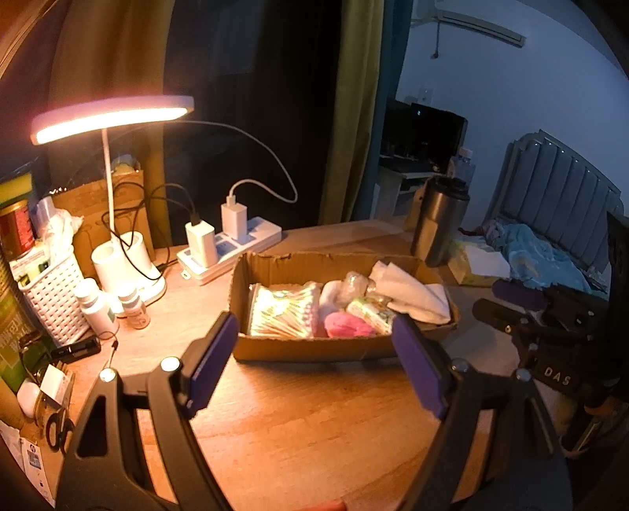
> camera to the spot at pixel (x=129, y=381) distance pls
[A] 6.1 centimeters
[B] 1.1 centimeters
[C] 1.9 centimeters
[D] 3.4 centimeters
A
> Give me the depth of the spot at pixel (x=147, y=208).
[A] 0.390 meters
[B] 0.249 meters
A
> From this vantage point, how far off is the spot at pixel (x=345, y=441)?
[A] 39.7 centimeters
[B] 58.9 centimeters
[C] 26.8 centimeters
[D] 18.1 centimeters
D
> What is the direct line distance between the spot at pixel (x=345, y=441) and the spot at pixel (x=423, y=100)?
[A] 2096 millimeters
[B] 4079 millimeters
A
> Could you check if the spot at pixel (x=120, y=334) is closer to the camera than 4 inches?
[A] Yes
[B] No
B
